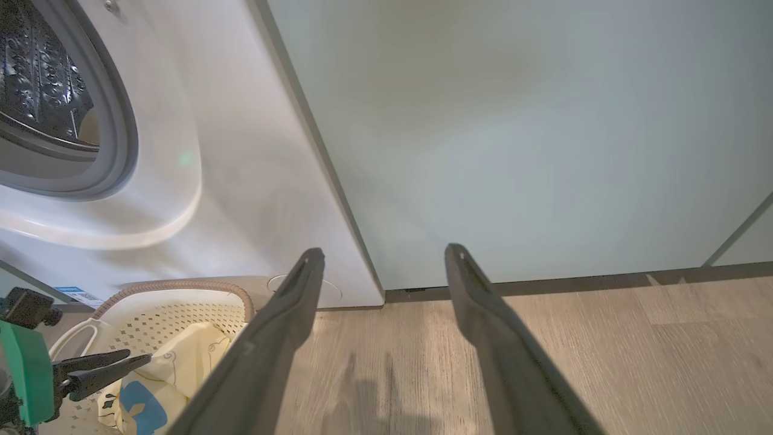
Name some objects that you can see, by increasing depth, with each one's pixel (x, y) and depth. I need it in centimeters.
- pale green cabinet: [544, 139]; 23.4 cm
- white washing machine: [141, 141]; 27.4 cm
- cream cloth: [147, 401]; 37.8 cm
- white laundry basket: [139, 319]; 48.1 cm

